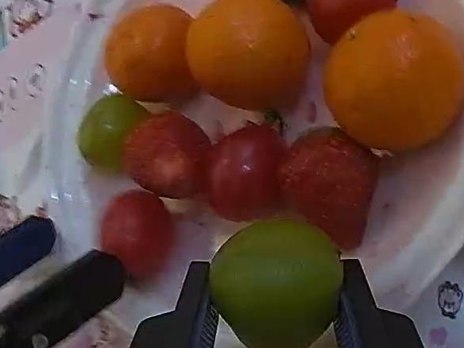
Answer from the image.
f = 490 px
> width of the green fruit? [centimeters] Number only.
3.0
> The green fruit located at (275,287) is how far from the tomato located at (135,232)? [centimeters] Number only.
8.6
> Depth to the green fruit, please. [centimeters] Number only.
10.4
> Estimate the distance between the camera and the tomato. [centimeters] Number only.
17.4
